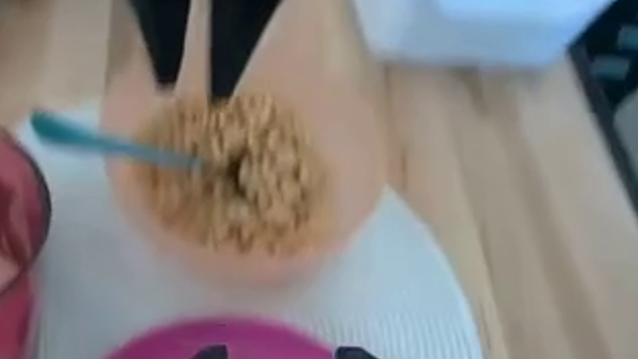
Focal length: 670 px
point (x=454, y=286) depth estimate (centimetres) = 45
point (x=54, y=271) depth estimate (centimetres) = 37
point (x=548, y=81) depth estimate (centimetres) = 62
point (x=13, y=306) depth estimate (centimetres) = 21
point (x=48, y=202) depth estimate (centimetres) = 22
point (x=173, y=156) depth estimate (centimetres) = 42
